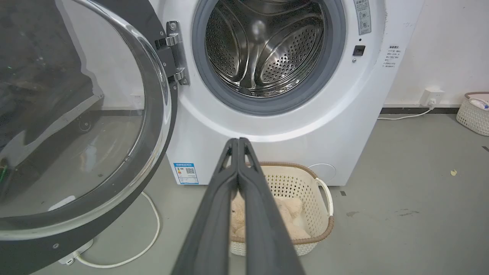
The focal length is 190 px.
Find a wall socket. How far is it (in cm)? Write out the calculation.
Location: (433, 94)
Endpoints: (423, 93), (440, 101)
Apparent size = sqrt((440 - 423)**2 + (101 - 93)**2) = 19 px
Real size ~ 10.4 cm
Distance = focal length * real size / apparent size = 190 * 10.4 / 19 = 104.0 cm
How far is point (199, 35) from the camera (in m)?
0.405
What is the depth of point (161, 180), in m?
0.739
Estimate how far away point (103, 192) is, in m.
0.296
